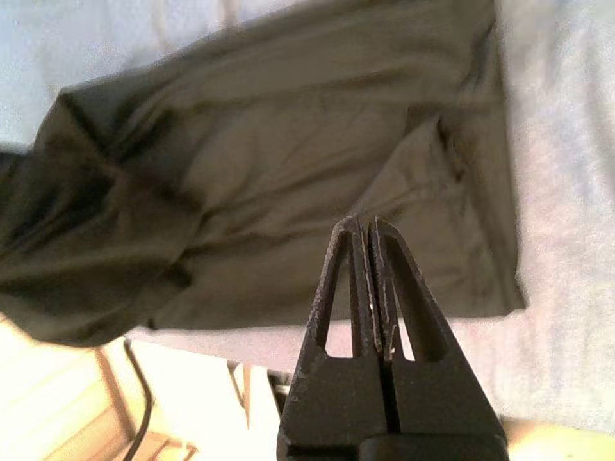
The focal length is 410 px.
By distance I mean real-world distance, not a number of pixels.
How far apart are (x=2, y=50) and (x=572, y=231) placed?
52.3 centimetres

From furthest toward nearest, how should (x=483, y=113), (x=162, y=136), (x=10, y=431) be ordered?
1. (x=10, y=431)
2. (x=162, y=136)
3. (x=483, y=113)

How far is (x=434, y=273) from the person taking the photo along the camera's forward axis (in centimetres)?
27.9

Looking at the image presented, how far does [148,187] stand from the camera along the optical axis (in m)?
0.345

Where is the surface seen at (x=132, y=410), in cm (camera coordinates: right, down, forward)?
(-69.1, 71.1, 166.3)

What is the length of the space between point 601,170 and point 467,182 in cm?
7.4

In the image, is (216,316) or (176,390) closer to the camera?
(216,316)

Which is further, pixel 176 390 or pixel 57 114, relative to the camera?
pixel 176 390

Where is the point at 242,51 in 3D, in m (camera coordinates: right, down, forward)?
(-0.043, -0.119, 0.277)

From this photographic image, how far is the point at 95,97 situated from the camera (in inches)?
13.17

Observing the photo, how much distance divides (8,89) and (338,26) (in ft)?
1.234

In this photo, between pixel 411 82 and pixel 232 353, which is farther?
pixel 232 353

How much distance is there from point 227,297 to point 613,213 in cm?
29.9

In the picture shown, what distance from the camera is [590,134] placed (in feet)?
0.726

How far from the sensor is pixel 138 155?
35.3cm

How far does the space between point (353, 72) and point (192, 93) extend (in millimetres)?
123

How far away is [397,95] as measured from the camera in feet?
0.824

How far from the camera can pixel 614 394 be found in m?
0.272

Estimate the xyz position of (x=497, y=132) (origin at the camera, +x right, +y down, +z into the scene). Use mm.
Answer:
(112, -58, 236)

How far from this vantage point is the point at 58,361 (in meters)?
1.497

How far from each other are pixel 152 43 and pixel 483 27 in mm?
244

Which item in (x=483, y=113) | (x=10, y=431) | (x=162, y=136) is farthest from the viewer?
(x=10, y=431)

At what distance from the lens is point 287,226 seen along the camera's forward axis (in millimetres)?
314
